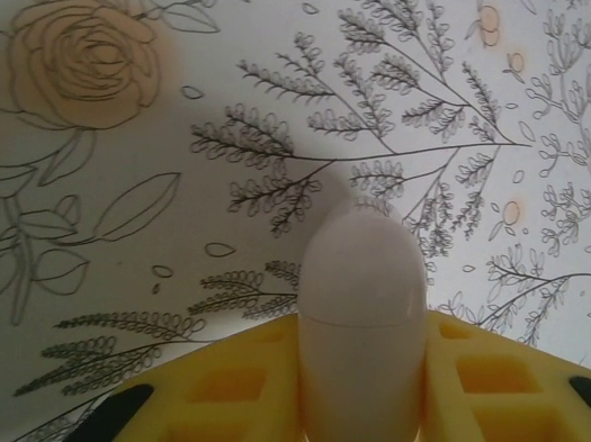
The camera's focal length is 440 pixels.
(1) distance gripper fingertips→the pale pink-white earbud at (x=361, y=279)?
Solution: Close to 1.3 in.
